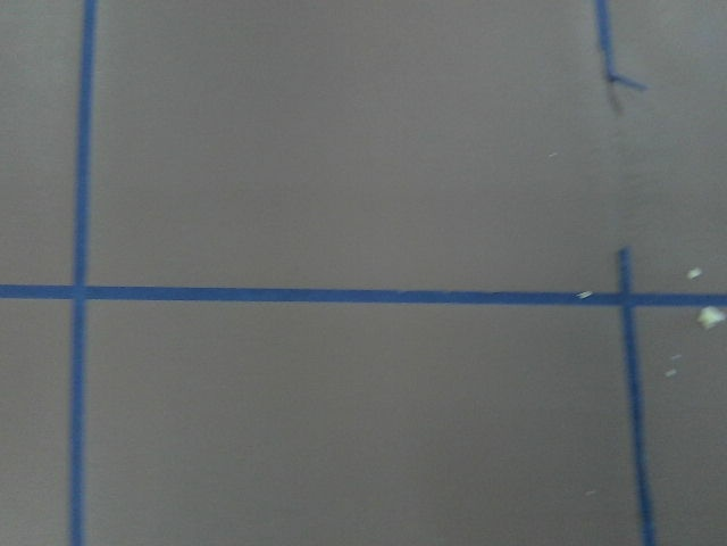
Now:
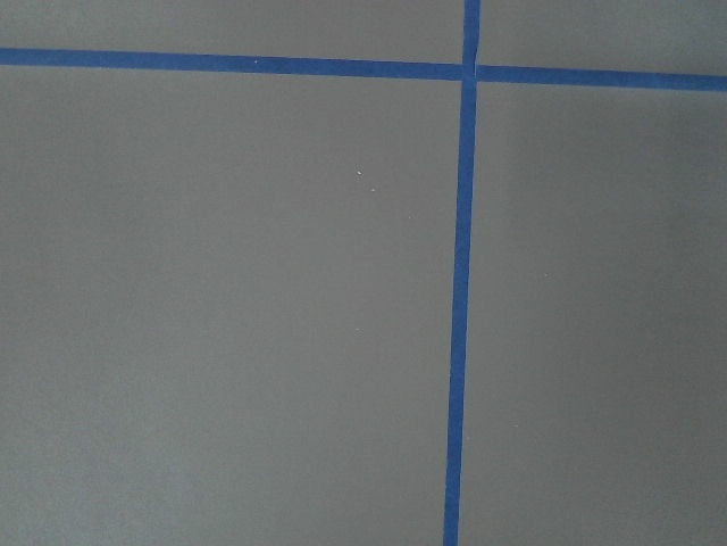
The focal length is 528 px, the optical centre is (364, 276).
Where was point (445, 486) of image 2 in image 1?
out of view
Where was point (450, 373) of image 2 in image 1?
out of view
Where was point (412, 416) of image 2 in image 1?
out of view
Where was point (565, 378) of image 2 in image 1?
out of view
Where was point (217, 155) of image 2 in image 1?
out of view
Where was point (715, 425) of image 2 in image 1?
out of view
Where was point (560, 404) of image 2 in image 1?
out of view
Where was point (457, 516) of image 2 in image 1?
out of view
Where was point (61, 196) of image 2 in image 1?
out of view
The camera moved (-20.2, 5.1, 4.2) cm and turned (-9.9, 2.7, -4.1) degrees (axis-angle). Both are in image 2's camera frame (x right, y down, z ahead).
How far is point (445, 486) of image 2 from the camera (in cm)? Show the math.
In image 1: out of view, so can't triangulate
Estimated depth ≈ 35.0 cm
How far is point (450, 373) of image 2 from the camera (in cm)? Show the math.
In image 1: out of view, so can't triangulate
Estimated depth ≈ 34.3 cm
